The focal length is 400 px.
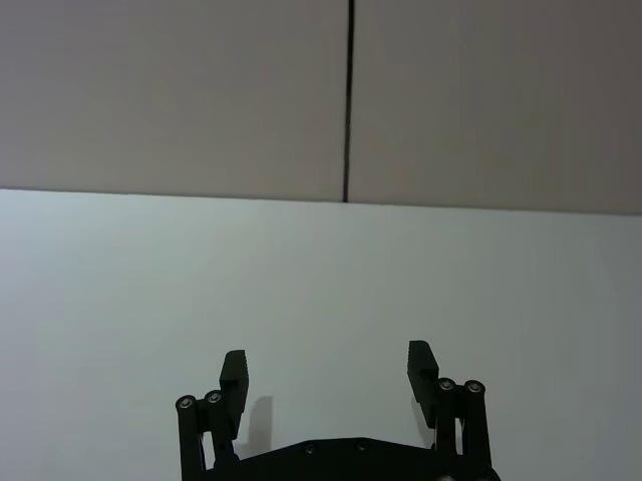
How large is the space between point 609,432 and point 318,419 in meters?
0.143

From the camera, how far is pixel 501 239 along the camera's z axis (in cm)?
30.1

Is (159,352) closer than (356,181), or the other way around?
(159,352)

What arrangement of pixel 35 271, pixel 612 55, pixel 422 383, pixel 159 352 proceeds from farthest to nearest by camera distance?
pixel 35 271
pixel 612 55
pixel 159 352
pixel 422 383

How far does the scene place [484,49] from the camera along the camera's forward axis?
26.3cm

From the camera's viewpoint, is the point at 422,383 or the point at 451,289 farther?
the point at 451,289

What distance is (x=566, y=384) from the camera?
213 millimetres

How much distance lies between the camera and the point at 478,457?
0.397 ft

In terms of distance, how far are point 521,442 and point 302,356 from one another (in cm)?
12.0

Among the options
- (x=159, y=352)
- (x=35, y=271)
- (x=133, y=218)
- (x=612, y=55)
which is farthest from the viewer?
(x=133, y=218)

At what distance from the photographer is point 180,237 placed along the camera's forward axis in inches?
12.36

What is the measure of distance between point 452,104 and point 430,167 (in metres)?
0.053

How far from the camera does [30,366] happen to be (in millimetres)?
230

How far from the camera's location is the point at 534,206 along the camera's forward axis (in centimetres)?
33.8

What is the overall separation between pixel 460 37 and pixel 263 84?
0.464ft

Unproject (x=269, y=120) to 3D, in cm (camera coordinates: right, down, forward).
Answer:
(-3.9, -9.5, 31.2)

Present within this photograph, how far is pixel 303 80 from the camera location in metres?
0.289

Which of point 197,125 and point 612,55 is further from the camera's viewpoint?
point 197,125

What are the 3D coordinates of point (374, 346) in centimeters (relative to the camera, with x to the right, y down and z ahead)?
(3.4, 6.3, 23.7)

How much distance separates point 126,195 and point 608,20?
15.15 inches

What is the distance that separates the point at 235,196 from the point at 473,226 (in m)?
0.208

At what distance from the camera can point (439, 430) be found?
133mm

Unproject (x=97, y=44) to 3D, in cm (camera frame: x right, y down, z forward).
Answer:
(-16.2, -14.5, 28.8)
